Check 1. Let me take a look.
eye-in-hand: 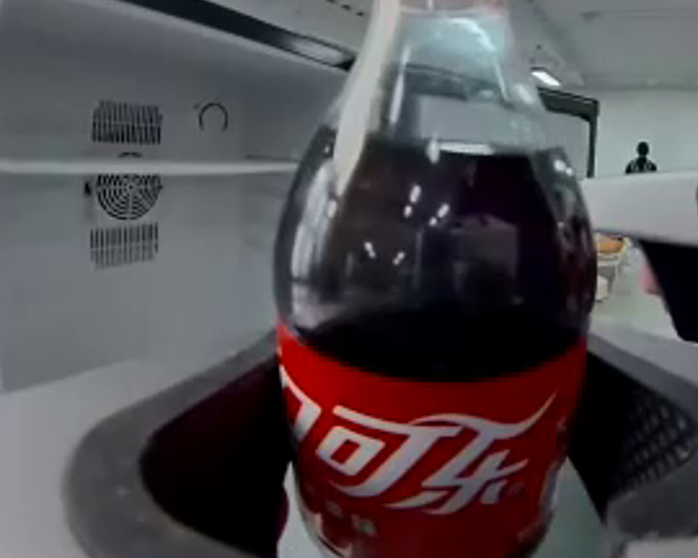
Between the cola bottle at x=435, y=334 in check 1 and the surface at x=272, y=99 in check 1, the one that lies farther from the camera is the surface at x=272, y=99 in check 1.
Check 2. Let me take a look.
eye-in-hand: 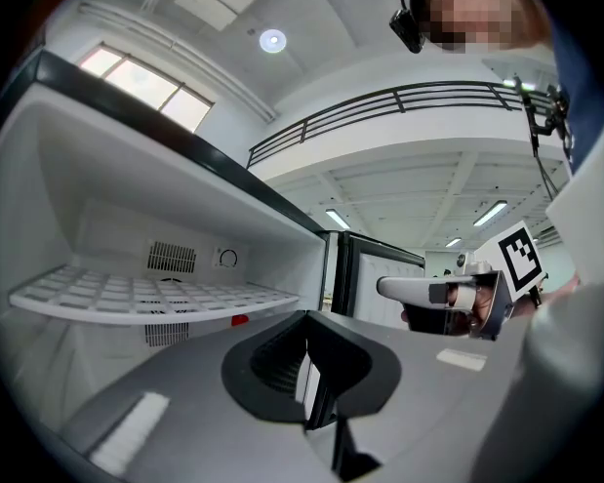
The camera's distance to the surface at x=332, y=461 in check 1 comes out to 8.6 cm.
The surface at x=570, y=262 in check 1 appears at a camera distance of 6.9 cm.
